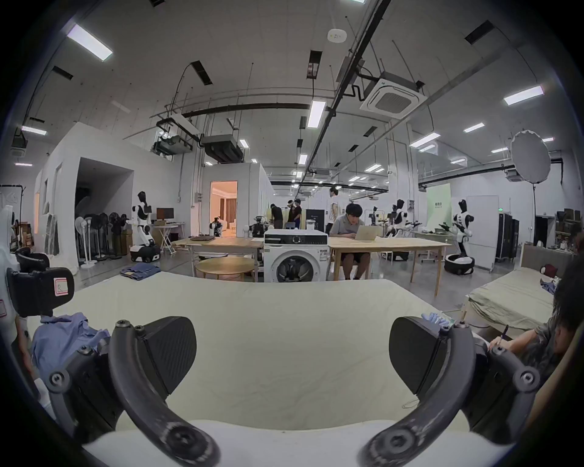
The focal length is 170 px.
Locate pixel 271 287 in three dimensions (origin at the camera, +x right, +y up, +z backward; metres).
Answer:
(-0.126, -0.331, -1.027)

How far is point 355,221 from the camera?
89.93 inches

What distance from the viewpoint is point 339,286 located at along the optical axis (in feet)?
3.423

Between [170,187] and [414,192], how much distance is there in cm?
913.7

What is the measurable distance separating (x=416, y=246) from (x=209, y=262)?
96.74 inches

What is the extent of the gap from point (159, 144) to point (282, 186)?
5.870 m

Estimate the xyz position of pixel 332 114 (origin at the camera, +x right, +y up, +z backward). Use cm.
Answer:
(100.1, 294.5, -354.0)

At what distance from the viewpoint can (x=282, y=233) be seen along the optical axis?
155.6 centimetres

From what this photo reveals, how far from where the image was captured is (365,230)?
1.969 m

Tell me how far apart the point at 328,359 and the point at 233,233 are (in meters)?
6.800

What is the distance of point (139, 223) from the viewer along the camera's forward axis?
278.6 cm

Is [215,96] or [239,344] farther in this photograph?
[215,96]

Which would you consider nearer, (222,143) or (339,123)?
(222,143)

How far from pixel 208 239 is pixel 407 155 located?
7405 millimetres

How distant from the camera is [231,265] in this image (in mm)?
1882

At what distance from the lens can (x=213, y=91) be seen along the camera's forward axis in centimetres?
399.4

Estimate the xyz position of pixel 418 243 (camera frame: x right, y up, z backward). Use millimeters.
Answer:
(1538, -126, -1732)

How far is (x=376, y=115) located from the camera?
207.21 inches

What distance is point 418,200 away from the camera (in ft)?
18.475

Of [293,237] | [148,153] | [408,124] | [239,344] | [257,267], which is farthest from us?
[408,124]

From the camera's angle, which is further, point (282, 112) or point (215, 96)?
point (282, 112)

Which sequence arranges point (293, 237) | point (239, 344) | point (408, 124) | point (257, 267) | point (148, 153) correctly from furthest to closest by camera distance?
point (408, 124) → point (148, 153) → point (257, 267) → point (293, 237) → point (239, 344)

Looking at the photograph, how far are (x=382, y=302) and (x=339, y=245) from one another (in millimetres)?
892
